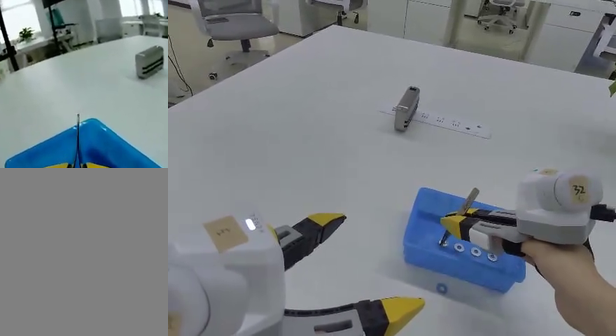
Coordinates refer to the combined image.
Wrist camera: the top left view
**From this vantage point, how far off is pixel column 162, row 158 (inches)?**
about 5.8 in

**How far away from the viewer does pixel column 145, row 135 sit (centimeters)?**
about 19.4 cm

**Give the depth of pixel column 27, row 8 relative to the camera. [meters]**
about 3.574 m

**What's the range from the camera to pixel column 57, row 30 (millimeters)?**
about 2389 mm

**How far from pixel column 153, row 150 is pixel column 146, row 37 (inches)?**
about 37.6 in

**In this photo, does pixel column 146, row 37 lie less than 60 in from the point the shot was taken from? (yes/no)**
yes

